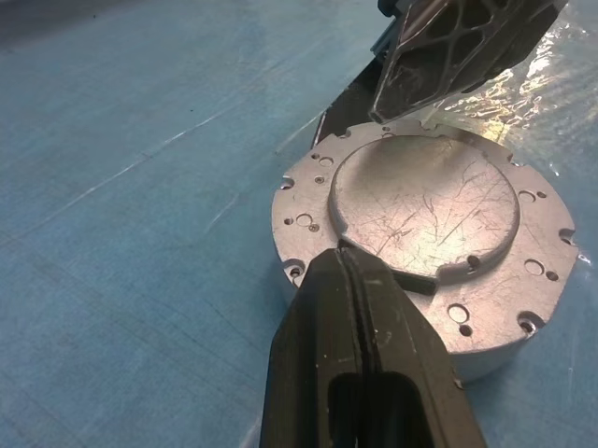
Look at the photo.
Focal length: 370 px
<question>What's the depth to the lid at [426, 243] (cm)? Round it.</question>
<answer>10 centimeters, roughly.</answer>
<question>What's the depth to the point at [481, 80] (cm)? Round it.</question>
<answer>13 centimeters, roughly.</answer>
<question>What's the depth to the point at [457, 314] (cm)? Round it.</question>
<answer>9 centimeters, roughly.</answer>
<question>What's the depth to the point at [84, 183] (cm)? Round it.</question>
<answer>19 centimeters, roughly.</answer>
<question>What's the depth to the point at [278, 239] (cm)? Round it.</question>
<answer>11 centimeters, roughly.</answer>
<question>What's the depth to the point at [160, 170] (cm)? Round it.</question>
<answer>20 centimeters, roughly.</answer>
<question>how far apart the point at [115, 358] and the lid at [426, 243]
Report lengths in cm. Round it.</question>
<answer>Roughly 11 centimeters in a straight line.</answer>
<question>Estimate the distance between the camera and the point at [115, 358]. Report lengths in cm. Round it.</question>
<answer>Somewhere near 13 centimeters.</answer>
